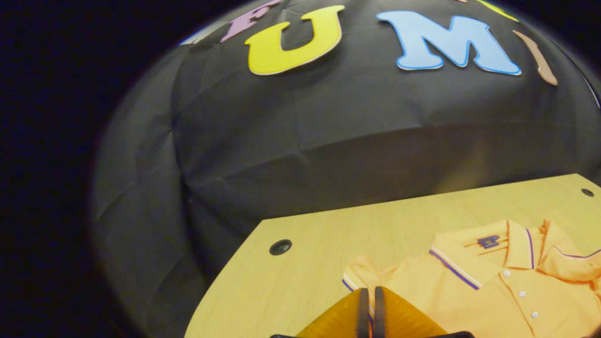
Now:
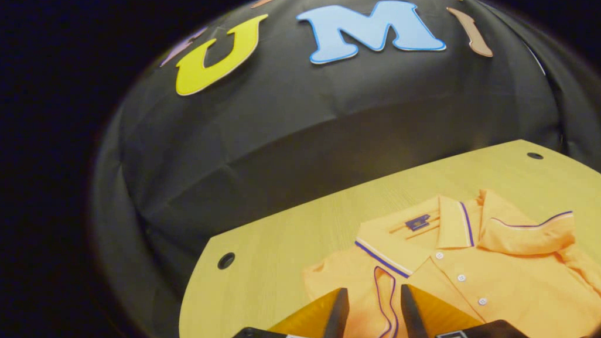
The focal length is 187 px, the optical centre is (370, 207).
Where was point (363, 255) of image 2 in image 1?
[437, 263]
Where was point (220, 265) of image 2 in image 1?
[272, 251]
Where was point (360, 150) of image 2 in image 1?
[437, 162]
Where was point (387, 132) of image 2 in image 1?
[464, 148]
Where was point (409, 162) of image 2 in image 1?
[479, 181]
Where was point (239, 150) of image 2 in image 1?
[314, 141]
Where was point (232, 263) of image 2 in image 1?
[287, 250]
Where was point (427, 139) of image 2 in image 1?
[498, 161]
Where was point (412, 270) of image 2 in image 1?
[482, 284]
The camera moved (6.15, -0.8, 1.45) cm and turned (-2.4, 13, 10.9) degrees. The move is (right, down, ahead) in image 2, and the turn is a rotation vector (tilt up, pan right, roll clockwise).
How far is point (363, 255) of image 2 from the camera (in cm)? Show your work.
Same point in image 1: (437, 263)
Lens distortion: too large to triangulate
Depth by eye ≈ 24.7 cm
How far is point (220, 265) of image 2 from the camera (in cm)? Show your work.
Same point in image 1: (272, 251)
Lens distortion: too large to triangulate
Depth by eye ≈ 30.2 cm
